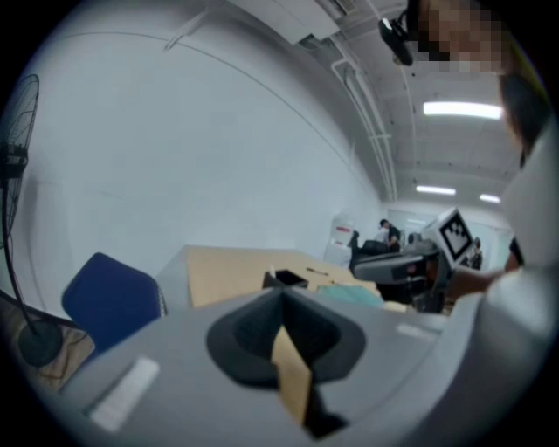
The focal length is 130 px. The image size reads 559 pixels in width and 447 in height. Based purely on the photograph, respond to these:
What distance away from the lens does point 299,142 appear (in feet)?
3.78

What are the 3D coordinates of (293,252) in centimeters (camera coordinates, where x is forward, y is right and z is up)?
(112.7, 11.8, -26.0)

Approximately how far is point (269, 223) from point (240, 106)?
93.2cm

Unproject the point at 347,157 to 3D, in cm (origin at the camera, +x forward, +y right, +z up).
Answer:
(184.5, 106.6, 104.7)

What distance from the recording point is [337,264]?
158.8 cm

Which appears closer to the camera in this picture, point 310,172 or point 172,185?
point 172,185

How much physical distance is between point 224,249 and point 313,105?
5.833 ft

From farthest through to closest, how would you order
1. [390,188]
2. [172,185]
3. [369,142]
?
[390,188], [369,142], [172,185]

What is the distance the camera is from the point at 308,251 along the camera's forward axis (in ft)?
4.82

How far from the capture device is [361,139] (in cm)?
227.4

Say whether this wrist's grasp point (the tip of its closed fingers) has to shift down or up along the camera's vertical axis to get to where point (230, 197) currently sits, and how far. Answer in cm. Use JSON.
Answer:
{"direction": "up", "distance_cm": 22.1}

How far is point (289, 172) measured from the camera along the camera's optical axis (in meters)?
1.12

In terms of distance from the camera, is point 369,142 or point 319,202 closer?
point 319,202

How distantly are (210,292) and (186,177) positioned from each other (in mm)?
638

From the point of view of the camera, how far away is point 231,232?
2.856 ft

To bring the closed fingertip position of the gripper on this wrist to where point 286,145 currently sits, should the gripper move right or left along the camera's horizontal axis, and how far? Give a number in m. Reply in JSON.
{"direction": "right", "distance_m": 0.050}

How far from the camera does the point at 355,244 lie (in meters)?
2.31

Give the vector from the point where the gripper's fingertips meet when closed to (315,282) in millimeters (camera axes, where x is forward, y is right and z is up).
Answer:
(482, 163, -234)

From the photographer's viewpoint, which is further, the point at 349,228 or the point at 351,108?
the point at 351,108

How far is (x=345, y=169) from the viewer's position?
1836 mm

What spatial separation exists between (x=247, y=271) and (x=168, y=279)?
0.56 m

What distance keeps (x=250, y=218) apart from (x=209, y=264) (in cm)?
48.0

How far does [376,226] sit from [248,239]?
452.0 centimetres

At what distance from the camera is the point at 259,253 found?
0.90 meters

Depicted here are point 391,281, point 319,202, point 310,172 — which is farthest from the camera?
point 319,202

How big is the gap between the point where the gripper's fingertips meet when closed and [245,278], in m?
0.45

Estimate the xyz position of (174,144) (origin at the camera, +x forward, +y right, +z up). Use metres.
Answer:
(0.553, -0.593, 0.441)
